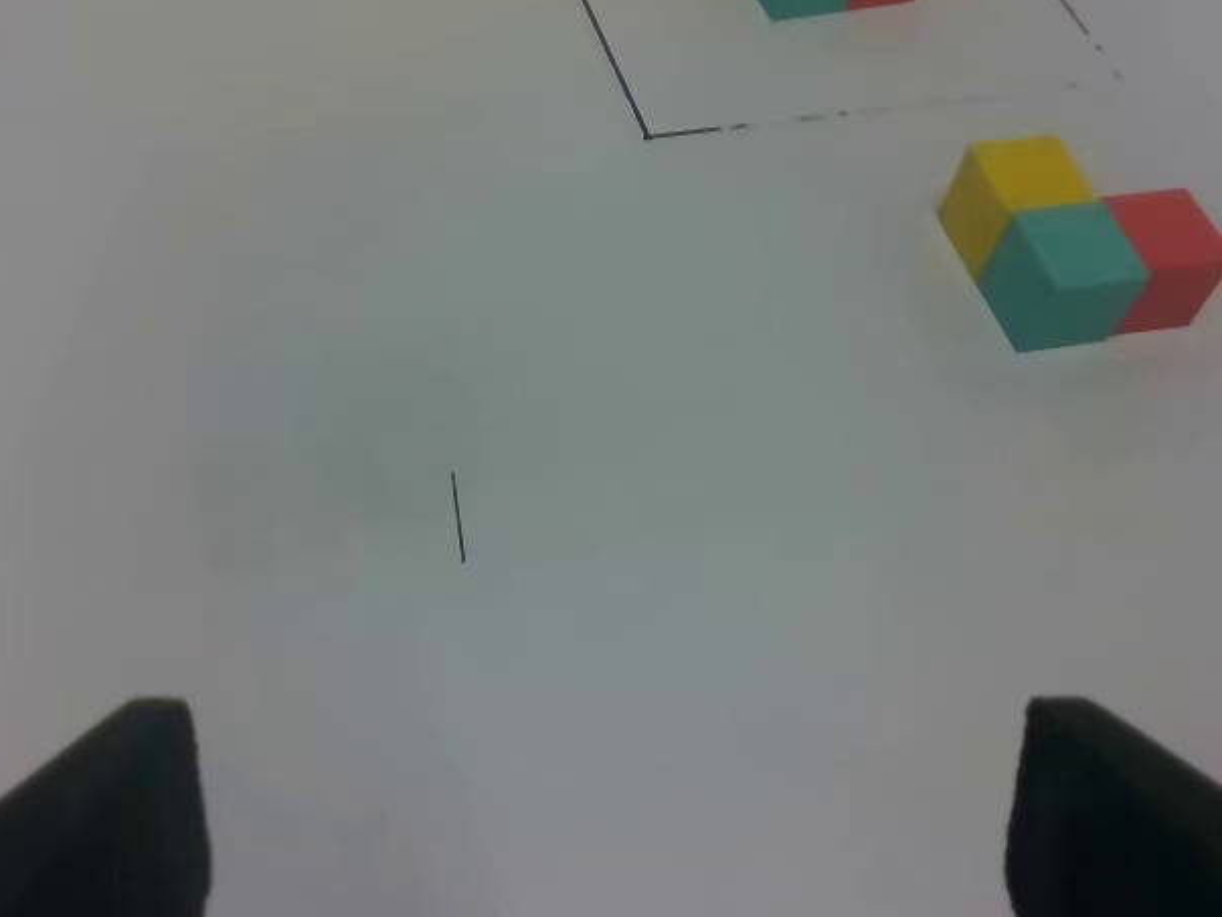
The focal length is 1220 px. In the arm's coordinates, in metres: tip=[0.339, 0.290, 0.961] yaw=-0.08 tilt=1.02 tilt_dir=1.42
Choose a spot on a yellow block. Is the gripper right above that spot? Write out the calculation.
Yellow block: at (1004, 179)
Going straight down, the gripper lands: below the image
Offset right in the image: about 0.186 m
Offset up in the image: about 0.314 m
Image right, in the arm's axes = (cos(yaw), sin(yaw)) = (cos(-0.08), sin(-0.08)) = (0.997, -0.080)
Image up, in the arm's axes = (-sin(yaw), cos(yaw)) = (0.080, 0.997)
Move = offset right * image right + offset up * image up = 0.186 * (0.997, -0.080) + 0.314 * (0.080, 0.997) = (0.211, 0.298) m
Goal = tip + move = (0.339, 0.290) + (0.211, 0.298) = (0.550, 0.588) m
Length of the move = sqrt(0.211^2 + 0.298^2) = 0.365 m
Lined up (within 0.02 m)? 0.365 >= 0.02, so no
